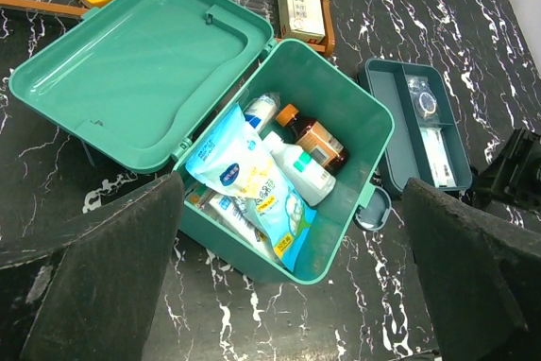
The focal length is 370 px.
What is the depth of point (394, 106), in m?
0.593
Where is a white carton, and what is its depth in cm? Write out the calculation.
Location: (300, 2)
Opposite edges: (279, 8), (320, 1)
Apparent size = √((320 - 279)² + (8 - 1)²) = 42 px
Physical size ≈ 6.2 cm
Depth = focal length · physical size / apparent size = 370 · 6.2 / 42 = 54.6 cm
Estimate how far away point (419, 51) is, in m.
0.672
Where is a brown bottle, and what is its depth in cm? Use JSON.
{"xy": [316, 139], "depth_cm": 45.6}
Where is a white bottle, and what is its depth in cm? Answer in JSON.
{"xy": [302, 167], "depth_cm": 43.2}
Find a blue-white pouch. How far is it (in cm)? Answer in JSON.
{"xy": [250, 181], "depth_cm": 37.5}
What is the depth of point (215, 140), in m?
0.355
